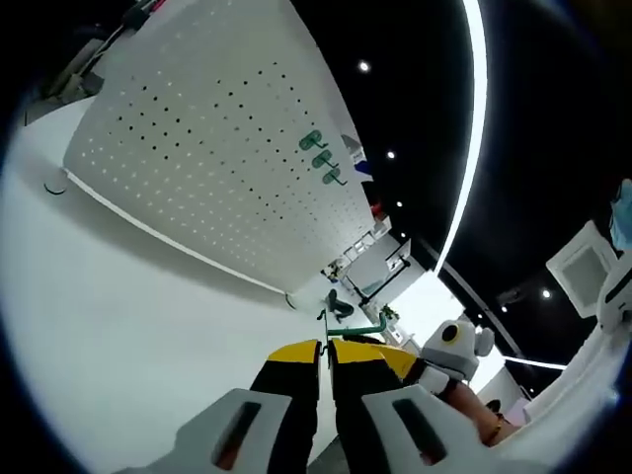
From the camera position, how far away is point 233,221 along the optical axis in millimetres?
370

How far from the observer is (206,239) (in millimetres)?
360

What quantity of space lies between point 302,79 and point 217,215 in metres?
0.273

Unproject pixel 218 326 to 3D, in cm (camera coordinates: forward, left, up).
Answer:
(29.1, 16.7, -13.8)

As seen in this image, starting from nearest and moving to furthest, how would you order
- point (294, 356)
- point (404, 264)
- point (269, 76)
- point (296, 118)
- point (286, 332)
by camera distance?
1. point (294, 356)
2. point (269, 76)
3. point (296, 118)
4. point (286, 332)
5. point (404, 264)

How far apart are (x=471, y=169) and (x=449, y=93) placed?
0.932 metres

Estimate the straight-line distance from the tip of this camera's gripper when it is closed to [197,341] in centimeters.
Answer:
21.7

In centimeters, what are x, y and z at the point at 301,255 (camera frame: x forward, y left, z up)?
(56.3, 5.2, -3.7)

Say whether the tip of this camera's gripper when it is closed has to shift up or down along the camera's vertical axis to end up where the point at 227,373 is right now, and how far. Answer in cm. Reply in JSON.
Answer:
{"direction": "down", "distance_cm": 13.5}

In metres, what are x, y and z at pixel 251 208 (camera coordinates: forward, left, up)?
(0.375, 0.131, 0.062)

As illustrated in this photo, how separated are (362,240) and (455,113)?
11.806ft

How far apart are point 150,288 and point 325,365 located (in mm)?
460

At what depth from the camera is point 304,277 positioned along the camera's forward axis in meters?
0.657

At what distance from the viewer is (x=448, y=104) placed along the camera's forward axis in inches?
67.10

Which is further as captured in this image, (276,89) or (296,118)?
(296,118)

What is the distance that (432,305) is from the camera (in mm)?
4892

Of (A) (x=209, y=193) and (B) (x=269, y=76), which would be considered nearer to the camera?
(B) (x=269, y=76)

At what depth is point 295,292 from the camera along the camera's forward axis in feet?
2.277

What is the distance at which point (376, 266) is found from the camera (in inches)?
214.54

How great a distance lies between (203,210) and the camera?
0.319 metres

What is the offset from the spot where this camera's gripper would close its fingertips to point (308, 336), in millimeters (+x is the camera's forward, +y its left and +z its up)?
(437, 33, -223)

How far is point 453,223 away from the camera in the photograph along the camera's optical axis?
8.925ft

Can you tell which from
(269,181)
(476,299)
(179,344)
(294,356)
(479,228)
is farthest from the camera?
(476,299)

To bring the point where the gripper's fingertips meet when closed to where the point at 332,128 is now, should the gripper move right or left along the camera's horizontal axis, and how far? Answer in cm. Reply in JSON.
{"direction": "right", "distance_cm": 2.3}

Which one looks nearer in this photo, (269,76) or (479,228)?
(269,76)

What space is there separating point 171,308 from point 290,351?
238mm

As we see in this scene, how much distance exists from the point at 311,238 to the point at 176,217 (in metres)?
0.331
